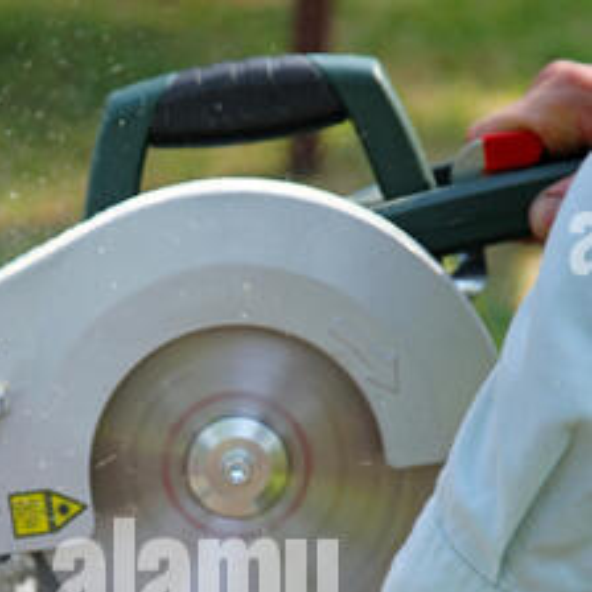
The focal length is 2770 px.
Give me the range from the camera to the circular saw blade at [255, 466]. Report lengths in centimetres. 133.6 cm
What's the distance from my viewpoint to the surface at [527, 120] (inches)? 57.0 in
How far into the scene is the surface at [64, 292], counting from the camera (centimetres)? 131.2 cm
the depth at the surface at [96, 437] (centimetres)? 133.9 cm
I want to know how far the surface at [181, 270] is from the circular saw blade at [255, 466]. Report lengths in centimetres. 10.1 cm
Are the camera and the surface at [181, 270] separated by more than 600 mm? yep
